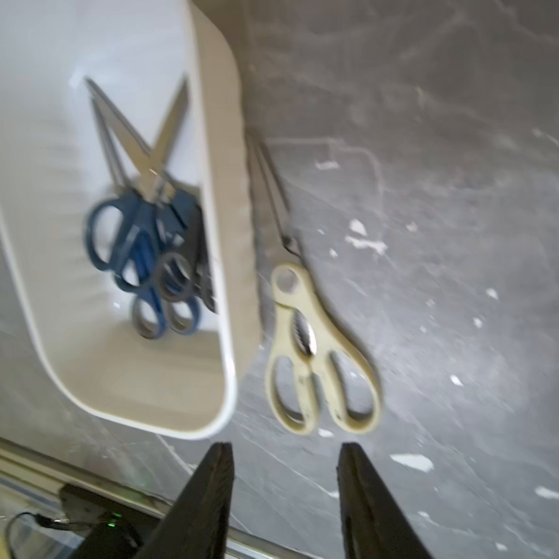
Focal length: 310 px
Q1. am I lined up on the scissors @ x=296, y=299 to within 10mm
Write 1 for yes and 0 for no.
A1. 0

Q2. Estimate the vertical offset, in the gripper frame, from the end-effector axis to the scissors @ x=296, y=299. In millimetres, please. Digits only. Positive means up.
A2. -20

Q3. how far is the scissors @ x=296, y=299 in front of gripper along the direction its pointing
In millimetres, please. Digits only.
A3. 127

